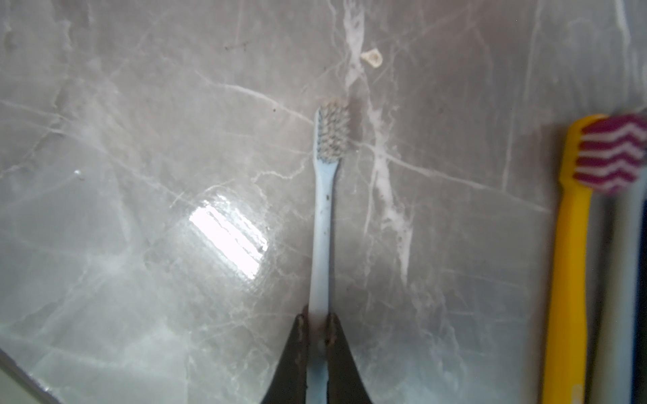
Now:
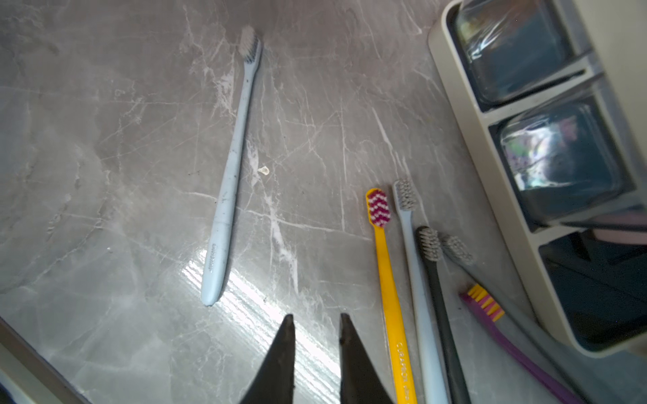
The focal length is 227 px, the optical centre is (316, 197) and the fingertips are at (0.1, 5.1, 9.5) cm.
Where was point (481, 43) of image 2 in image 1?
out of view
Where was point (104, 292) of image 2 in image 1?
[74, 245]
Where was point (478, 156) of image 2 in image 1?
out of view
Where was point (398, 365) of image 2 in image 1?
out of view
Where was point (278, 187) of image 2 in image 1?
[396, 95]
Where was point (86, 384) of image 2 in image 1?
[53, 380]
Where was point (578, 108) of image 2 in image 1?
out of view
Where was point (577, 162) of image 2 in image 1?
out of view
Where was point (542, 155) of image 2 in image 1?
out of view
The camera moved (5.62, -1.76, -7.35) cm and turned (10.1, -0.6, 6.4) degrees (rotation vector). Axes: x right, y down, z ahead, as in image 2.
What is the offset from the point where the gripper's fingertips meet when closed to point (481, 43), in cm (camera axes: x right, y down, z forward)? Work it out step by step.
Same point in image 1: out of view, so can't triangulate
Depth by eye ~ 14.4 cm
Right of the camera ~ 10.5 cm
Down from the camera ~ -9.1 cm
From the fingertips = (right, down, depth) - fingertips = (10.5, -9.1, 14.4) - (0.1, 5.1, 9.5) = (10.4, -14.2, 4.9) cm
Would closing now pinch that exact spot? no
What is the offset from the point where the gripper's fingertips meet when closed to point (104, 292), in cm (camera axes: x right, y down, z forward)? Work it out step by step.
Same point in image 1: (74, 245)
Lens distortion: small
Corrected for the turn = (74, 245) rotated by (-10.1, 0.6, -6.4) degrees = (73, 317)
Parallax in x = 73 - 104 = -31 px
Pixels from centre = 73 - 316 = -243 px
Depth = (focal length * move right - pixels from centre * move ahead) / parallax = (227 * 5.62 - (-243) * (-7.35)) / (-31) = (1275.74 - 1786.05) / (-31) = -510.31 / (-31) = 16.5 cm
Right of the camera ~ -15.4 cm
Down from the camera ~ 6.5 cm
From the fingertips = (right, down, depth) - fingertips = (-15.4, 6.5, 16.5) - (0.1, 5.1, 9.5) = (-15.5, 1.4, 7.0) cm
Would closing now pinch that exact spot? no
